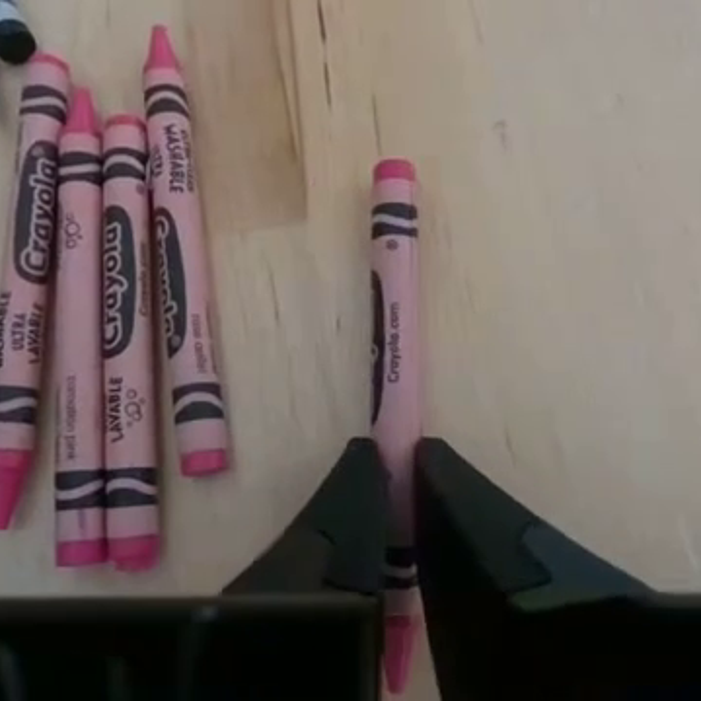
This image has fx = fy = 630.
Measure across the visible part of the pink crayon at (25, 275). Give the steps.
Physical span ≈ 9.2 cm
Edge pixels: (0, 529), (48, 54)
Span in the image = √((48 − 0)² + (529 − 54)²) = 477 px
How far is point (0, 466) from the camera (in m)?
0.107
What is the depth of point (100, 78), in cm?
13.0
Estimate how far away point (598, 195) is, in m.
0.122
